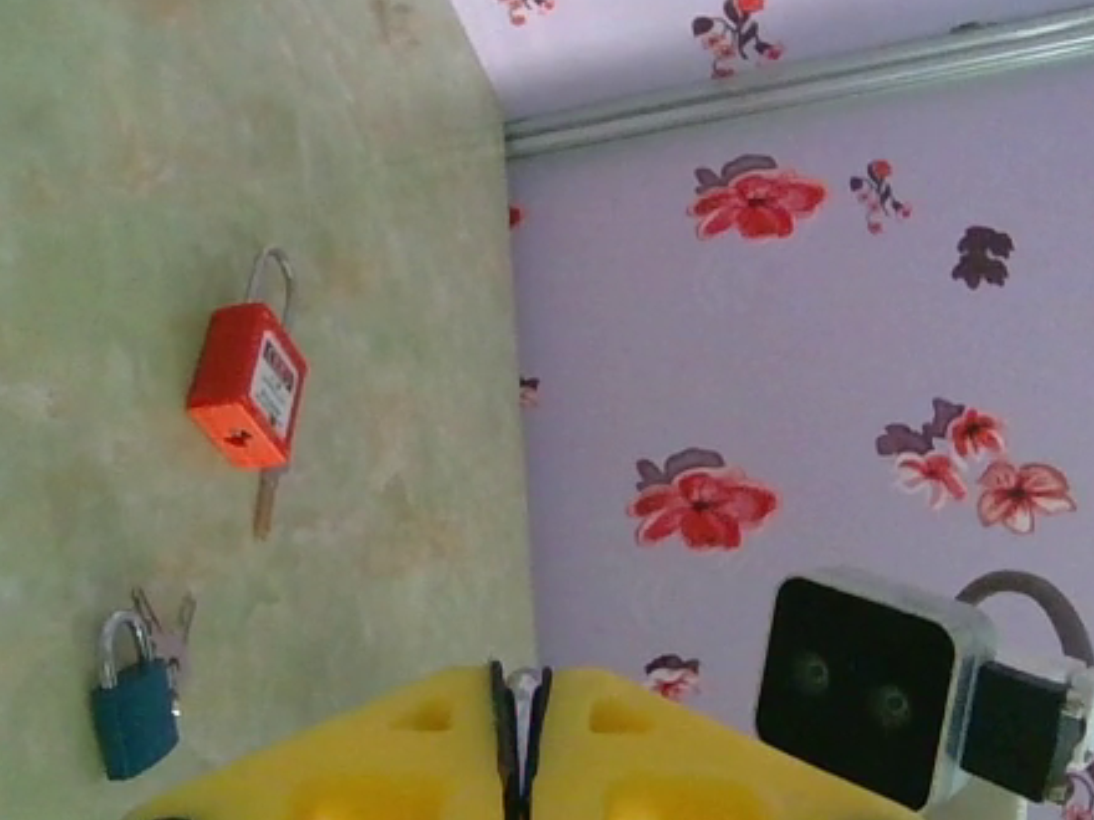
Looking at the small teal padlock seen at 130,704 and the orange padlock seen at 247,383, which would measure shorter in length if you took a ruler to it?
small teal padlock

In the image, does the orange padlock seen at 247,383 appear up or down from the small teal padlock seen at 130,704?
up

